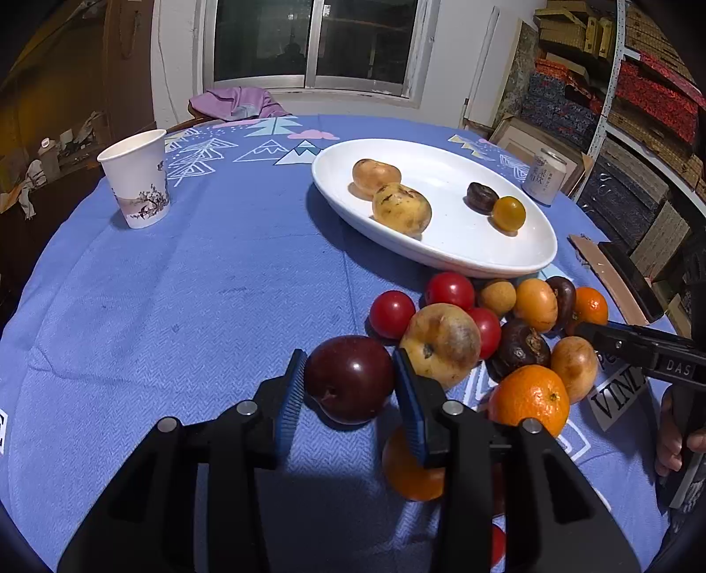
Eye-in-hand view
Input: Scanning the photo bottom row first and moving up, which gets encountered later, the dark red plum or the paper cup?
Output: the paper cup
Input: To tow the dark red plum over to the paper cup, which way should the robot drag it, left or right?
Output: left
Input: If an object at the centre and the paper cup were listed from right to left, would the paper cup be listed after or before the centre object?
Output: after
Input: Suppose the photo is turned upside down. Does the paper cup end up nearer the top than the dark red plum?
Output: no
